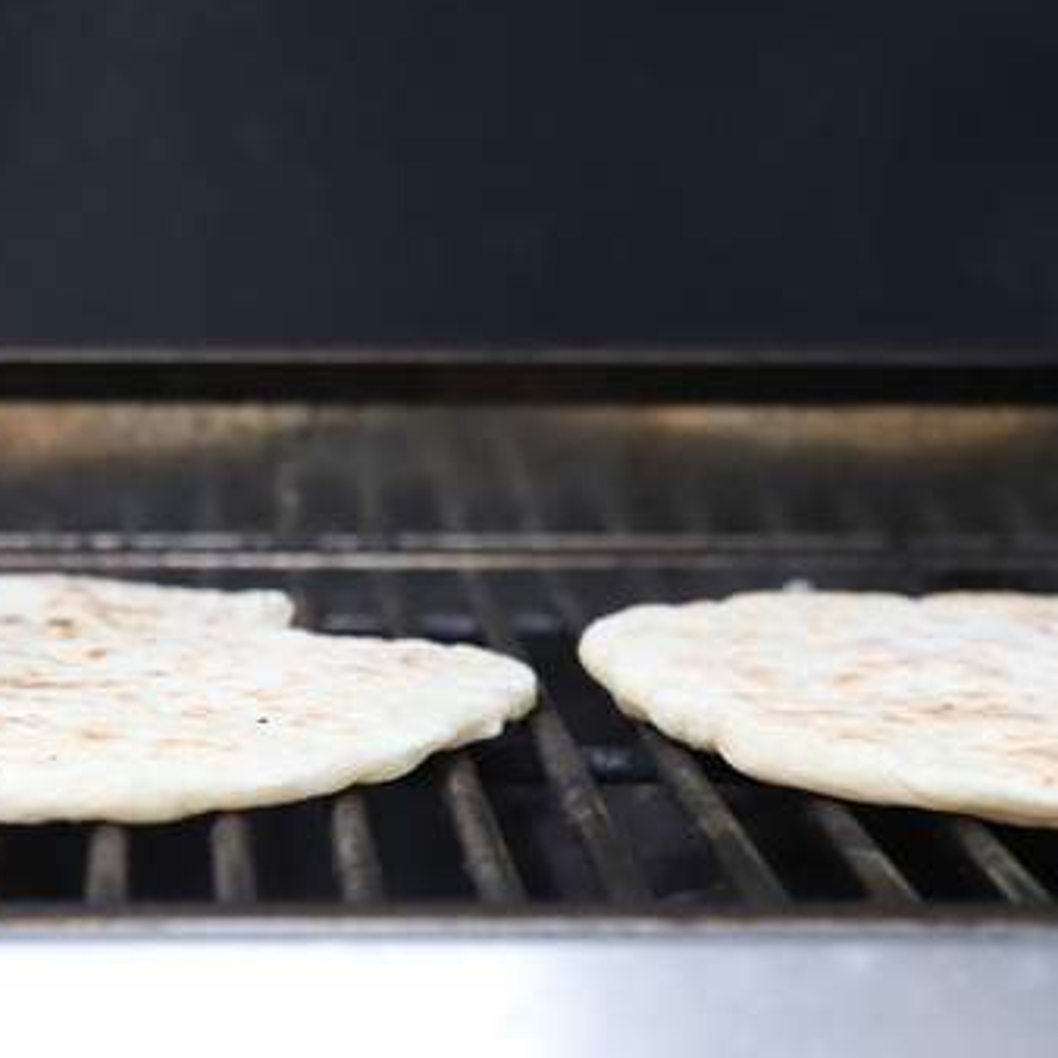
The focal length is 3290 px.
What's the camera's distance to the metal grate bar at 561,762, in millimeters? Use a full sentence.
The metal grate bar at 561,762 lies at roughly 706 millimeters from the camera.
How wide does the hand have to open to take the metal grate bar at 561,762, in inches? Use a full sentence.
The physical width of the metal grate bar at 561,762 comes out to 0.3 inches.
